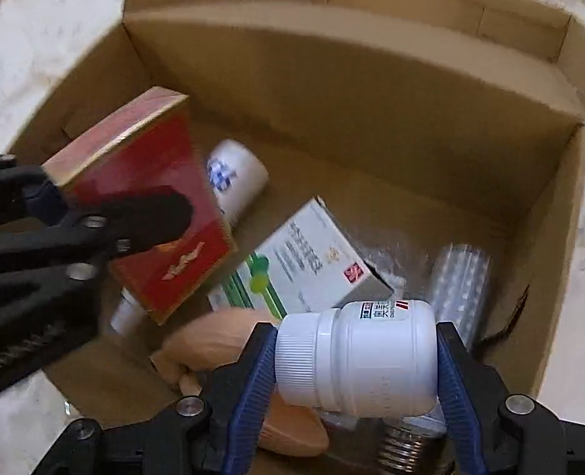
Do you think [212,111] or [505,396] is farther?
[212,111]

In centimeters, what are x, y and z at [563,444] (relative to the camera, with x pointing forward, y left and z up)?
(5.4, -5.2, -4.2)

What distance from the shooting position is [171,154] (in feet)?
0.451

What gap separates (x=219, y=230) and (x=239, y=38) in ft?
0.320

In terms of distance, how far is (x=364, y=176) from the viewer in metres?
0.220

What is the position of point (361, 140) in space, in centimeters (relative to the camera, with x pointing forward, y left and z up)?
(19.6, -3.6, 5.1)

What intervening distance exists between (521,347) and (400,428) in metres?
0.067

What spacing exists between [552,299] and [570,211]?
33 millimetres

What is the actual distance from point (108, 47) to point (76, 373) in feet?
0.623

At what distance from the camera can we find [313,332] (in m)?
0.117

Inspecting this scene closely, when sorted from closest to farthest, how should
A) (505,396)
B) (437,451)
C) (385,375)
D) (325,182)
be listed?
(505,396), (385,375), (437,451), (325,182)

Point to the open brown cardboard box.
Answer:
(549, 215)

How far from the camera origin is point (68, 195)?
0.374 feet

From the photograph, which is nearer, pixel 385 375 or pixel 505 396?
pixel 505 396

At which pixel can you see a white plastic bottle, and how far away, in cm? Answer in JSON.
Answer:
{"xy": [362, 358], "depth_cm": 10.9}

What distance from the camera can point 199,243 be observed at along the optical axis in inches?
6.70

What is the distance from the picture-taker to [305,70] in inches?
6.82

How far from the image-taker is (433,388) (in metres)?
0.104

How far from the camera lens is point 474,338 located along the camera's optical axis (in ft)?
0.518
